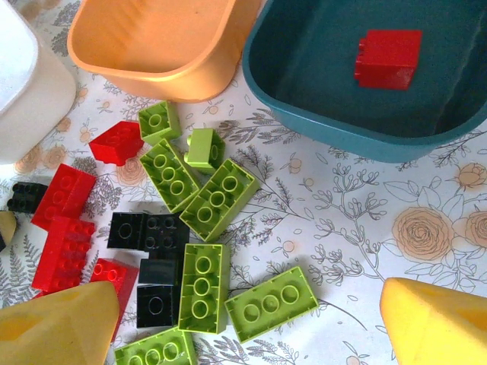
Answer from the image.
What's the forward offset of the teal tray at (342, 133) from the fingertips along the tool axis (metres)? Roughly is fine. Close to 0.11 metres.
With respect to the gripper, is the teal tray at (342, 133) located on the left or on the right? The teal tray at (342, 133)? right.
